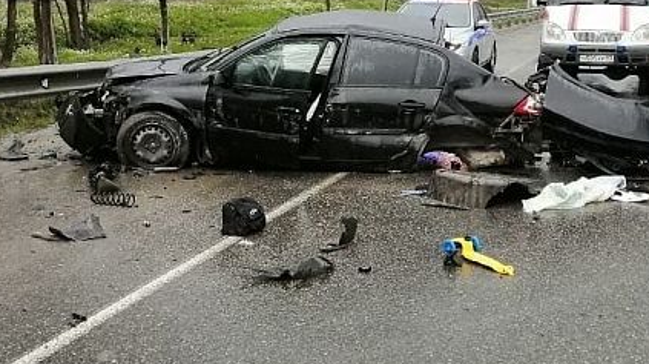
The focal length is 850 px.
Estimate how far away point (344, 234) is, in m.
5.949
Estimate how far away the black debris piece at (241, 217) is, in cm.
611.9
